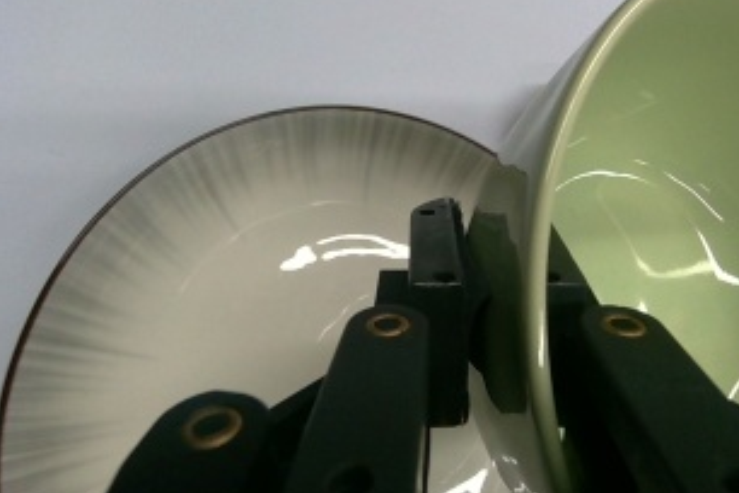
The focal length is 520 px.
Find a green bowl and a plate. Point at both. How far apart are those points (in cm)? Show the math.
Green bowl: pixel (718, 151), depth ≈ 12.0 cm
Plate: pixel (211, 283), depth ≈ 16.4 cm
Offset in the image plane ≈ 13.9 cm
Depth offset = 16.4 - 12.0 = 4.4 cm
Distance = sqrt(offset in the image plane^2 + depth offset^2) = sqrt(13.9^2 + 4.4^2) = 14.6 cm
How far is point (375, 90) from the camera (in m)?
0.217
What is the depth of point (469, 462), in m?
0.172
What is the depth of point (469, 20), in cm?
24.6
